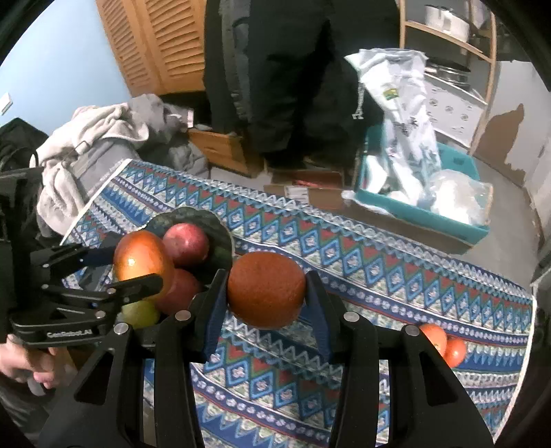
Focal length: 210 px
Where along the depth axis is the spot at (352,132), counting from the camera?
Roughly 45.7 centimeters from the viewpoint.
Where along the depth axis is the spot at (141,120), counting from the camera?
Roughly 58.7 centimeters from the viewpoint.
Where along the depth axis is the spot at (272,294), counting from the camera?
Roughly 9.7 centimeters from the viewpoint.
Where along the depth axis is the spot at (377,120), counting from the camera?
Roughly 43.7 centimeters from the viewpoint.
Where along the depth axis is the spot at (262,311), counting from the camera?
Roughly 9.6 centimeters from the viewpoint.
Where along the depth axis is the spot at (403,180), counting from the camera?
Roughly 38.7 centimeters from the viewpoint.
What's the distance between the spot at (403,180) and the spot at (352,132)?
Just about 17.0 centimeters.
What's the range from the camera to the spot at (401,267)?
Approximately 26.1 centimeters.
